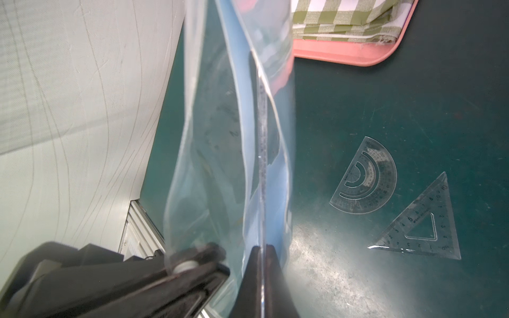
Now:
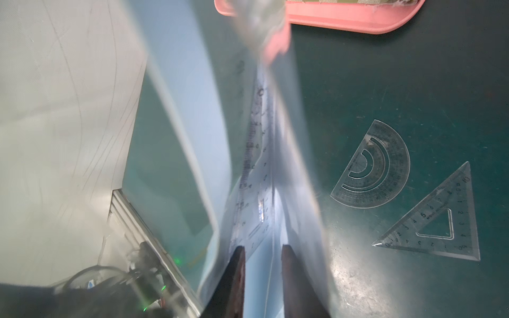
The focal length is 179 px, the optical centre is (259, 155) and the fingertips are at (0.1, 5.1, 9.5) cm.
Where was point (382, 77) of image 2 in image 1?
[370, 101]
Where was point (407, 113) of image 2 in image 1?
[392, 131]
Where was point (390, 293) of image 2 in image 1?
[385, 292]
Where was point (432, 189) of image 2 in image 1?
[417, 196]
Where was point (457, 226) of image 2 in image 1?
[439, 228]
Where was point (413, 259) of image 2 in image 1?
[403, 260]
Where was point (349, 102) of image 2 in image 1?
[344, 121]
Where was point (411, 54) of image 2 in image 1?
[393, 82]
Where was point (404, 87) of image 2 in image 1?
[389, 109]
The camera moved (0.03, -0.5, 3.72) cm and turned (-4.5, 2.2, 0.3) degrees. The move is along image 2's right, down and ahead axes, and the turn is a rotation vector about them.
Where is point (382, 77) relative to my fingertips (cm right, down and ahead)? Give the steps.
In image 1: (370, 101)
Lens distortion: small
Corrected for the turn = (370, 101) rotated by (4.5, -2.2, -0.3) degrees = (363, 86)
Disparity in x = 363 - 382 = -19 px
Pixels from centre = 363 - 259 = 104 px
Depth = (focal length * move right - pixels from centre * move ahead) / disparity = (179 * 0.03 - 104 * 3.72) / (-19) = (5.37 - 386.88) / (-19) = -381.51 / (-19) = 20.1 cm
Right of the camera ~ 13.8 cm
Down from the camera ~ -8.1 cm
From the fingertips = (right, down, depth) - fingertips = (13.8, -8.1, 20.1) - (0.1, 5.1, 9.5) = (13.7, -13.2, 10.6) cm
Would closing now pinch that exact spot? no
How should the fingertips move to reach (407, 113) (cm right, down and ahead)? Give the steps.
In image 1: (392, 131)
Lens distortion: small
Corrected for the turn = (392, 131) rotated by (4.5, -2.2, -0.3) degrees = (383, 117)
Disparity in x = 383 - 407 = -24 px
Pixels from centre = 383 - 259 = 124 px
Depth = (focal length * move right - pixels from centre * move ahead) / disparity = (179 * 0.03 - 124 * 3.72) / (-24) = (5.37 - 461.28) / (-24) = -455.91 / (-24) = 19.0 cm
Right of the camera ~ 15.7 cm
Down from the camera ~ -4.1 cm
From the fingertips = (right, down, depth) - fingertips = (15.7, -4.1, 19.0) - (0.1, 5.1, 9.5) = (15.6, -9.2, 9.5) cm
Would closing now pinch that exact spot? no
